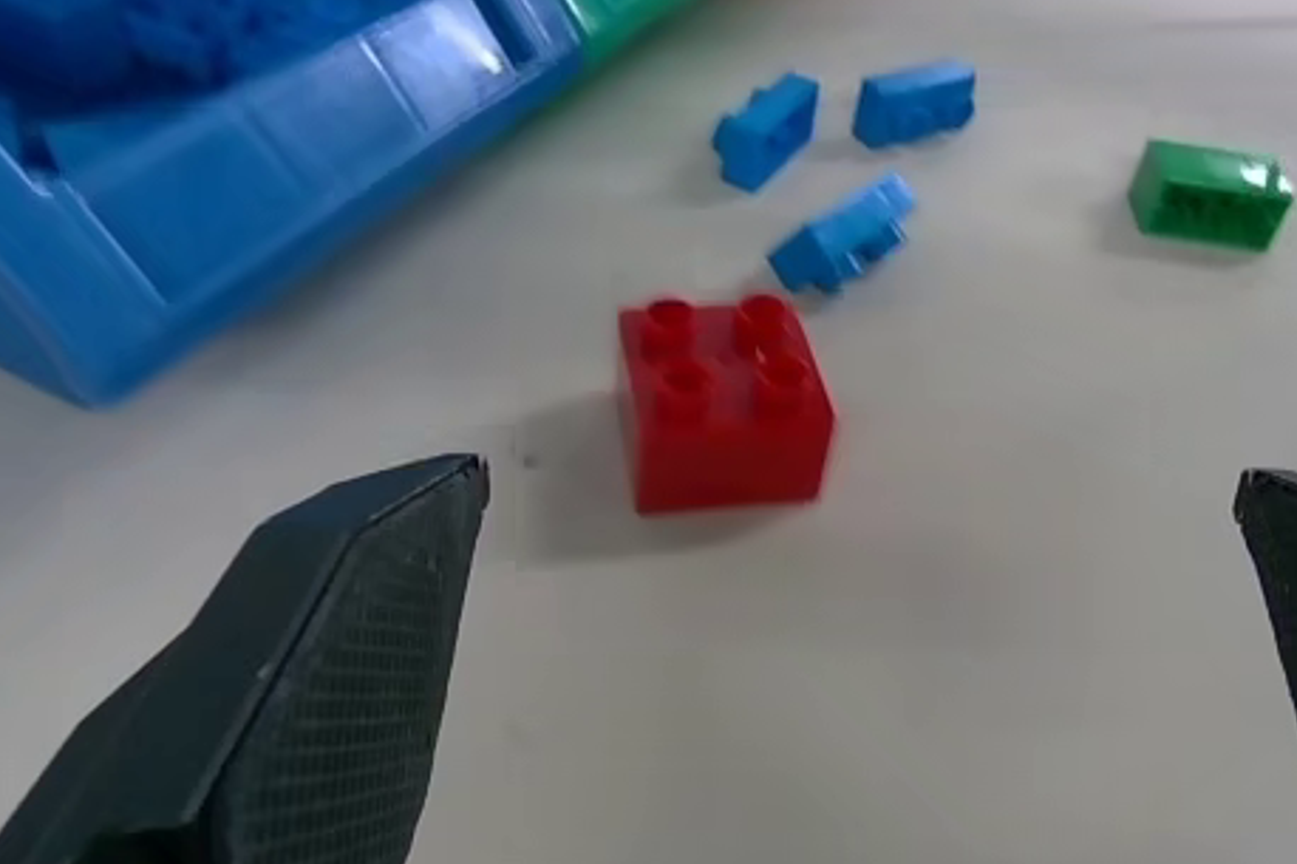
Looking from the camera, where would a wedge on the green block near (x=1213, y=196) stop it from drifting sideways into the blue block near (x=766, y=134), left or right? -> Left
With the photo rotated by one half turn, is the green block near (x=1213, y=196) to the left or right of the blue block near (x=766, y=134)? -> Left
